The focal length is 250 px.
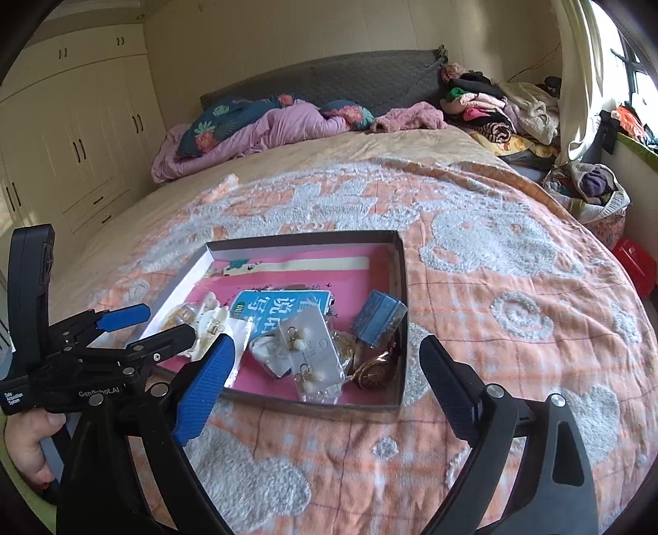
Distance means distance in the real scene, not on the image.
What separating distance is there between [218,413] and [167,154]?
174.9cm

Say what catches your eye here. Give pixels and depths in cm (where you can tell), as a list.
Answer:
- wardrobe (82, 144)
- bagged earring card (312, 353): 18.1 cm
- rose-gold watch (374, 375): 18.4 cm
- shallow box tray (401, 288)
- blue box (378, 317): 19.5 cm

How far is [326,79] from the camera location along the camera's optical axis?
1544 millimetres

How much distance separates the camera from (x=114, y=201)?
168.9 centimetres

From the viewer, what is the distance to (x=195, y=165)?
4.409ft

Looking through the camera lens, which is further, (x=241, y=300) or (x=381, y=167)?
(x=381, y=167)

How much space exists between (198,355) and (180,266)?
267mm

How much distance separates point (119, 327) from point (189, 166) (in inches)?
60.33

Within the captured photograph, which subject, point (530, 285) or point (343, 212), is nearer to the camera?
point (530, 285)

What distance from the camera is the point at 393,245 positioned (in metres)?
0.32

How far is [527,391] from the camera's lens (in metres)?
0.15

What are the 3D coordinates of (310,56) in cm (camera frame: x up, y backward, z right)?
(181.4, -156.7, -14.1)

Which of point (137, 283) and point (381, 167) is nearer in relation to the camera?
point (137, 283)

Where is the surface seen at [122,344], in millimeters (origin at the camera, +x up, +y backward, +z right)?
(-110, -272, -305)

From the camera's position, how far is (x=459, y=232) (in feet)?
1.14

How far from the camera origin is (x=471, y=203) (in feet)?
1.39

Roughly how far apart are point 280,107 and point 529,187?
5.228 feet

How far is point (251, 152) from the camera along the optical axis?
1.38 m
